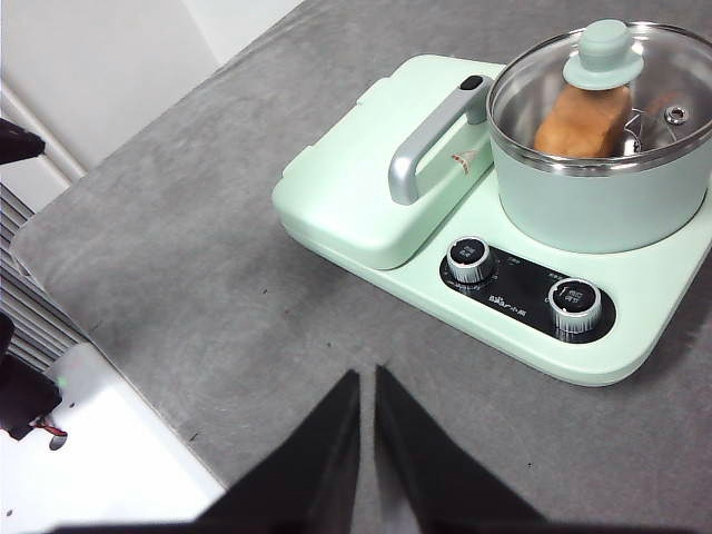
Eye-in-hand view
The distance from the camera to the lid at column 606, row 67 is 32.6 centimetres.
In camera coordinates, the surface at column 402, row 110 has a depth of 50.9 centimetres.
Along the camera's viewing axis, the potato at column 582, row 120 is 34.9 centimetres out.
By my estimate, the surface at column 70, row 161 is 138.8 centimetres from the camera.
The surface at column 336, row 457 lies at roughly 8.3 centimetres from the camera.
The estimated depth of the surface at column 630, row 319 from the camera is 33.7 centimetres.
Relative to the camera, the surface at column 356, row 295 sits at a depth of 49.3 centimetres.
